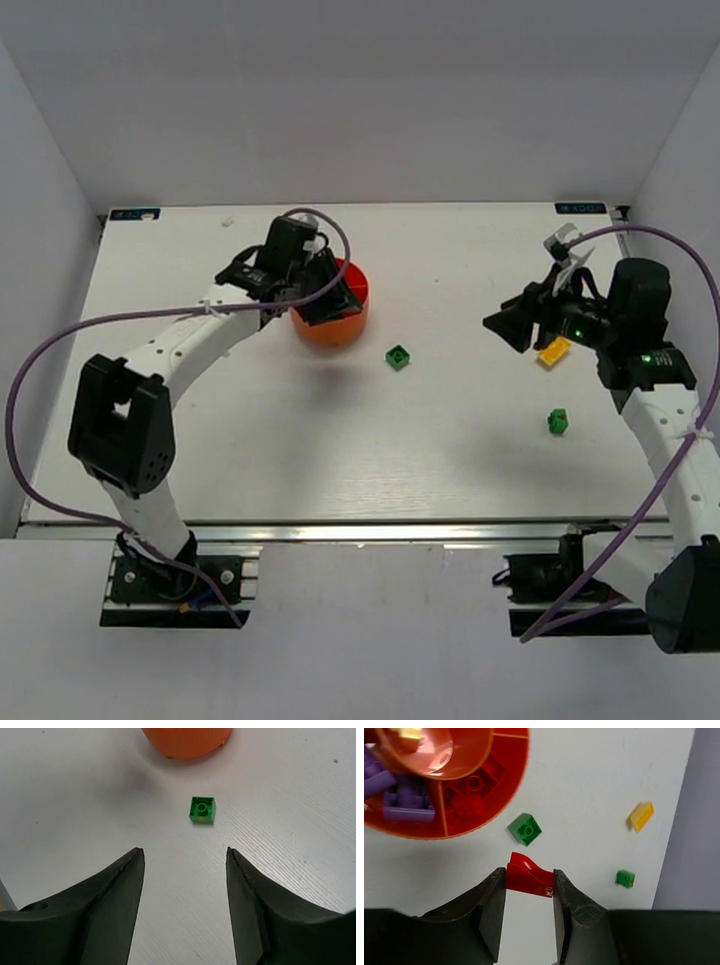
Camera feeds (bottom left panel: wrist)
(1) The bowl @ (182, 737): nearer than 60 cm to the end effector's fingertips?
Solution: yes
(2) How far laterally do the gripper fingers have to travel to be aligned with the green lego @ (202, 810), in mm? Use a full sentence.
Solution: The off-center distance of the green lego @ (202, 810) from the gripper centerline is 13 mm to the right.
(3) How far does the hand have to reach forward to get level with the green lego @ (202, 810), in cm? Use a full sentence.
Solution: Moving straight along its axis, the tool tip reaches the level of the green lego @ (202, 810) after 20 cm.
